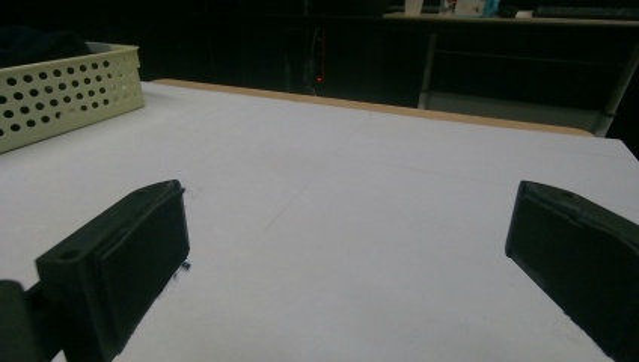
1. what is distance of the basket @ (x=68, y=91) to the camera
The camera is 39 cm from the basket @ (x=68, y=91).
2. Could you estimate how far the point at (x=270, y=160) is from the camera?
Depth: 33 cm.
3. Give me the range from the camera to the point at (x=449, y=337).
Somewhere near 16 cm.
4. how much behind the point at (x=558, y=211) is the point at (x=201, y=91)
Just about 48 cm.
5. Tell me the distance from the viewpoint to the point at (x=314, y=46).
Roughly 190 cm from the viewpoint.
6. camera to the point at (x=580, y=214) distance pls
Roughly 7 cm.
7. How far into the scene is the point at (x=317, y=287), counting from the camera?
The point at (x=317, y=287) sits about 19 cm away.
